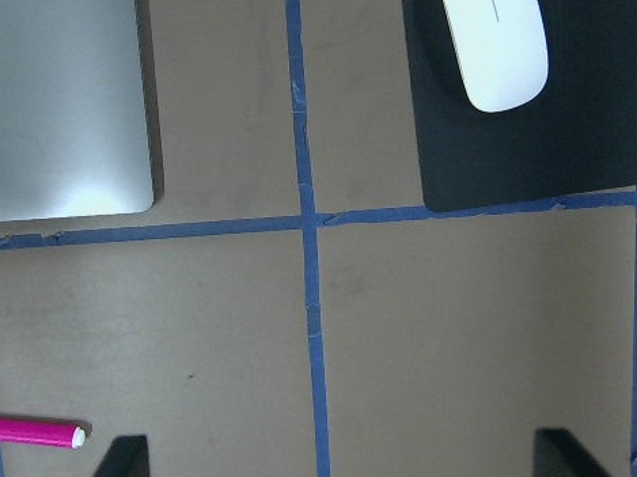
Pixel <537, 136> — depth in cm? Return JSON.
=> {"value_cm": 44.2}
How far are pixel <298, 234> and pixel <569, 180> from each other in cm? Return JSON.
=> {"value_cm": 19.6}
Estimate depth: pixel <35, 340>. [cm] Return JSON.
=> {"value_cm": 45.6}
